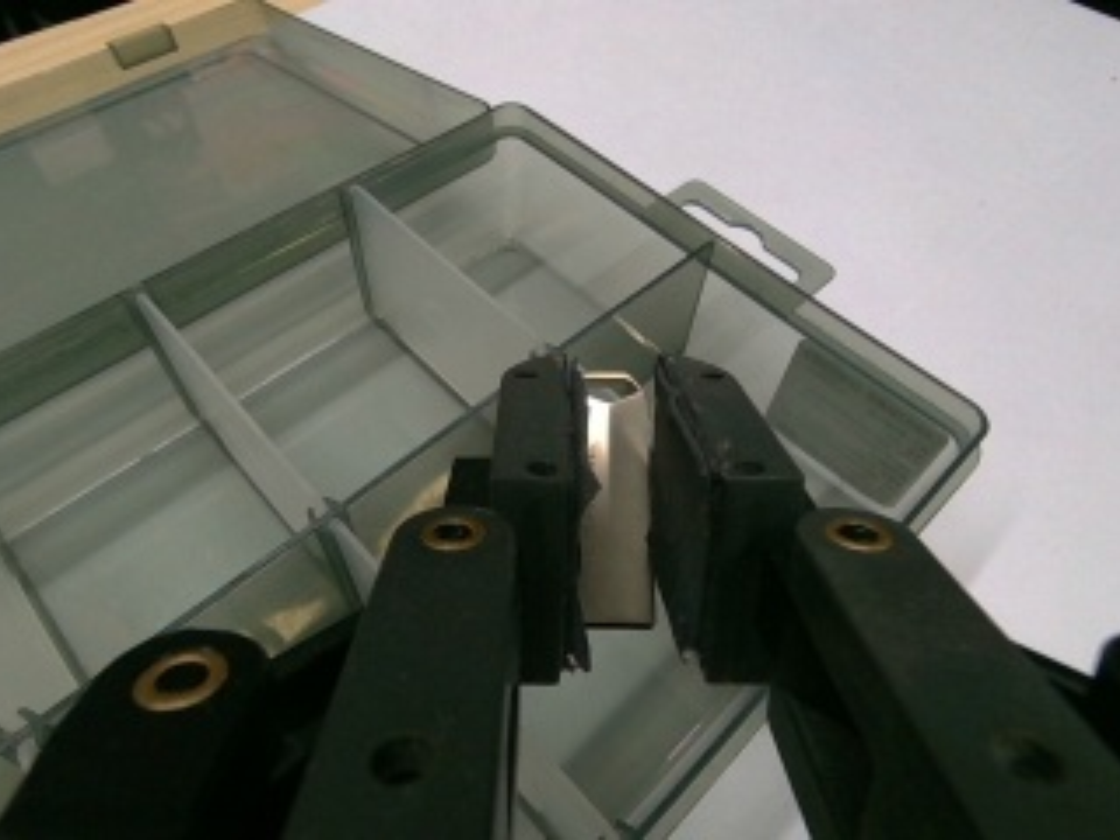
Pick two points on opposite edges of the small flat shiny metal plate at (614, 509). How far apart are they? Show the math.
Physical size: about 3.0 cm
Edge pixels: (617, 400), (617, 628)
Size in the image = 628 - 400 = 228 px
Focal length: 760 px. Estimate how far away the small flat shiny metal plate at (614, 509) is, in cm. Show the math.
Depth = focal length * physical size / size in the image = 760 * 3.0 / 228 = 10.0 cm
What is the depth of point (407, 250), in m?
0.156
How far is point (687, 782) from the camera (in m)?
0.097
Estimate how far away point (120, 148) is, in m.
0.226
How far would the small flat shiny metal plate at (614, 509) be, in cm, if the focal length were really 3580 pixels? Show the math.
Depth = focal length * physical size / size in the image = 3580 * 3.0 / 228 = 47.1 cm
